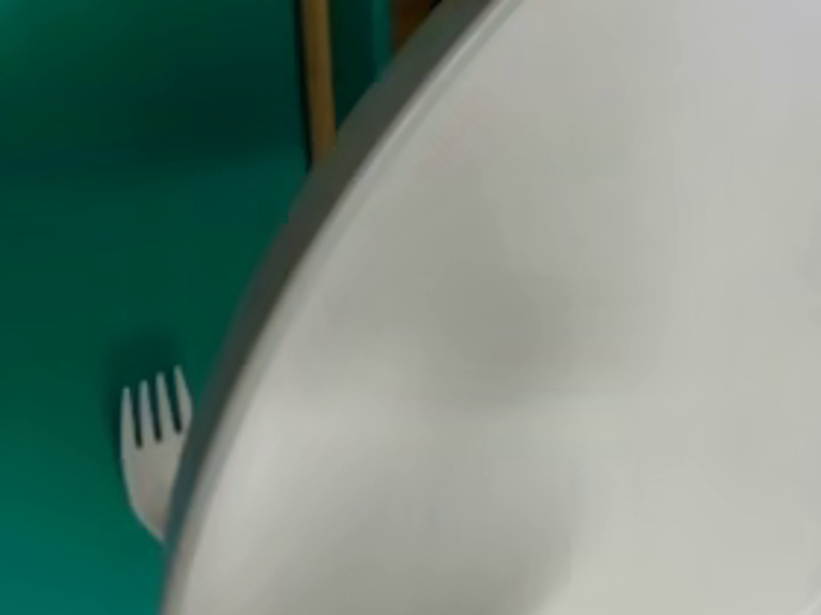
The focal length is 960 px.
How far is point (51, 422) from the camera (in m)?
0.263
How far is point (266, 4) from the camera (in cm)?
25.7
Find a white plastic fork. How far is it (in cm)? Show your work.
Position in the image: (151, 448)
Edge pixels: (155, 378), (155, 537)
Size in pixels = 537 − 378 = 159 px
Real size ≈ 4.8 cm
Distance = focal length × real size / size in pixels = 960 × 4.8 / 159 = 29.0 cm
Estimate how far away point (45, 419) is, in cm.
26.2
